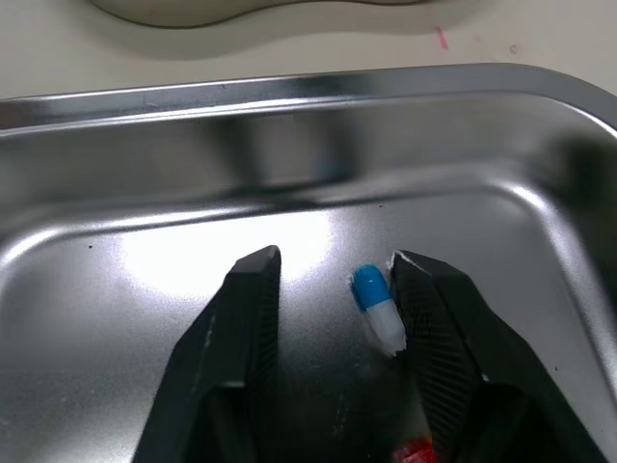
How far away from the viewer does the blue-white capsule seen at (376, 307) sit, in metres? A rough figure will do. 0.10 m
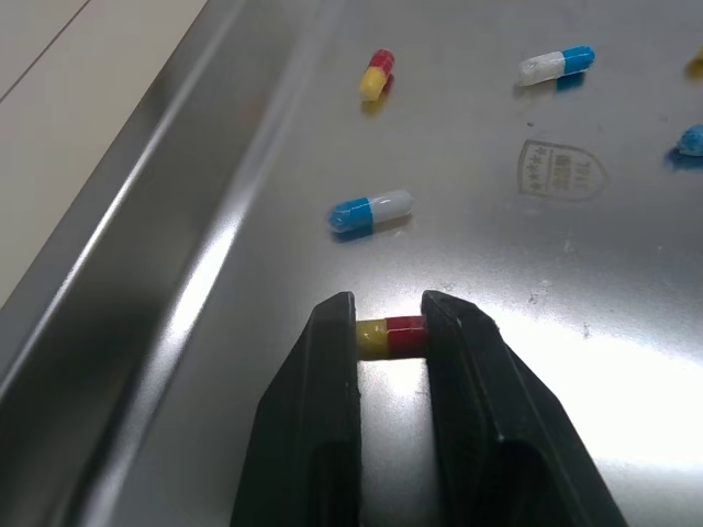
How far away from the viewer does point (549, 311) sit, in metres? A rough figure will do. 0.10 m
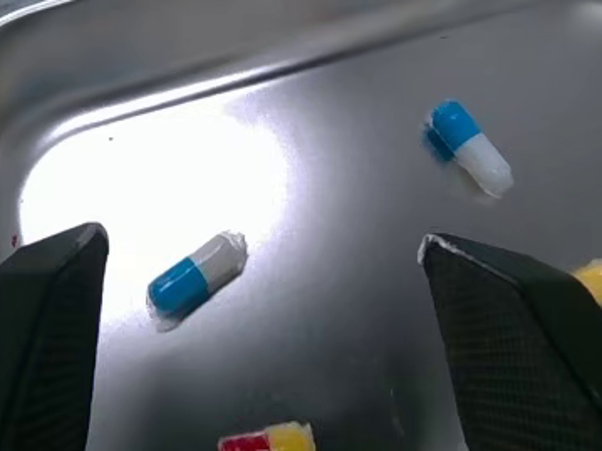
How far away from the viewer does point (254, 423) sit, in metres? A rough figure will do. 0.13 m
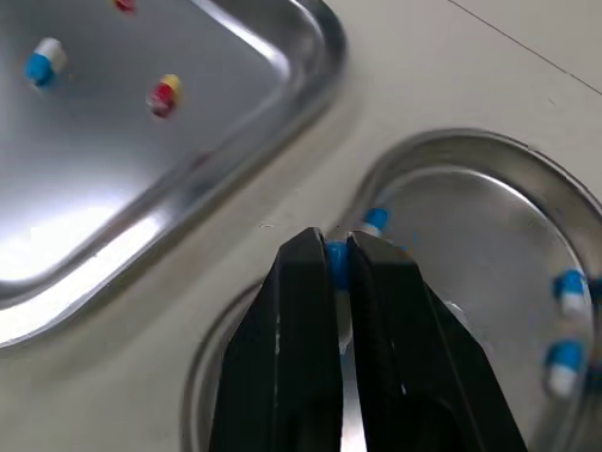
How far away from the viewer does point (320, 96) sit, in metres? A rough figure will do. 0.19 m
